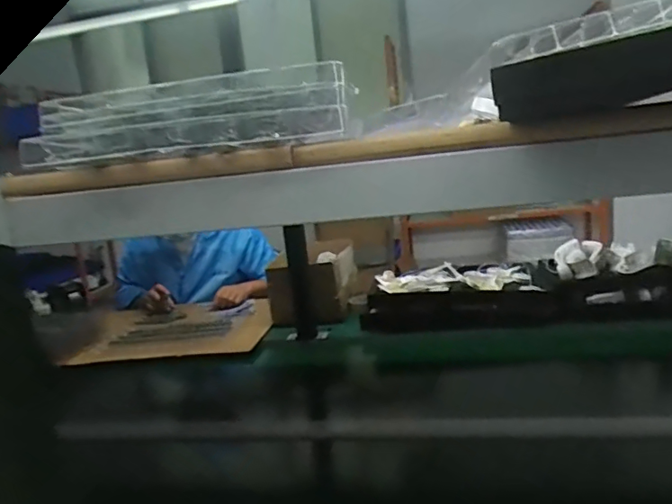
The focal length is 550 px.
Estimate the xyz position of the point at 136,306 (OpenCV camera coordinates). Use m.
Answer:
(-0.625, 0.170, 1.719)

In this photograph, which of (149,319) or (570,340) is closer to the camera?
(570,340)

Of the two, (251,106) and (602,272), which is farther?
(602,272)

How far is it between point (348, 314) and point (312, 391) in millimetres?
222

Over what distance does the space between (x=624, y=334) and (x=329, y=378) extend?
698 mm

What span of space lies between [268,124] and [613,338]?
109.1 centimetres

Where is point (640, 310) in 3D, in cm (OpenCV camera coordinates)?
(67.8, 13.1, 122.3)

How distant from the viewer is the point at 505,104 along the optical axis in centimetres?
33.3

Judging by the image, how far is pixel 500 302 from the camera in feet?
4.279

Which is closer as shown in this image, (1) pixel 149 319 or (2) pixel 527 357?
(2) pixel 527 357

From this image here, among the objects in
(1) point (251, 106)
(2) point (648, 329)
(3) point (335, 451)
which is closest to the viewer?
(1) point (251, 106)

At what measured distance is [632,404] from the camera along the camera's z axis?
3.999 ft

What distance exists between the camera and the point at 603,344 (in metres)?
1.209

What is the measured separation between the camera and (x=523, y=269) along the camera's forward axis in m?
1.453

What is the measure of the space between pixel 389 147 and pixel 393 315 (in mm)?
1013

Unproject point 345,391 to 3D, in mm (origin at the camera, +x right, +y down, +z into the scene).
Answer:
(26, 362, 1432)

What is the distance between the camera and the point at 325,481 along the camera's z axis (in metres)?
1.399

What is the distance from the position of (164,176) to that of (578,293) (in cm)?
109.1

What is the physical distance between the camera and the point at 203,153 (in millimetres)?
409

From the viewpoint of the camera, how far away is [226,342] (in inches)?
52.47

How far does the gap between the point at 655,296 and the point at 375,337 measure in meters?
0.636

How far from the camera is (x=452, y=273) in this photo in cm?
142.5

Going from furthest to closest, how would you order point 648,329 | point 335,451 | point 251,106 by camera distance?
point 335,451
point 648,329
point 251,106
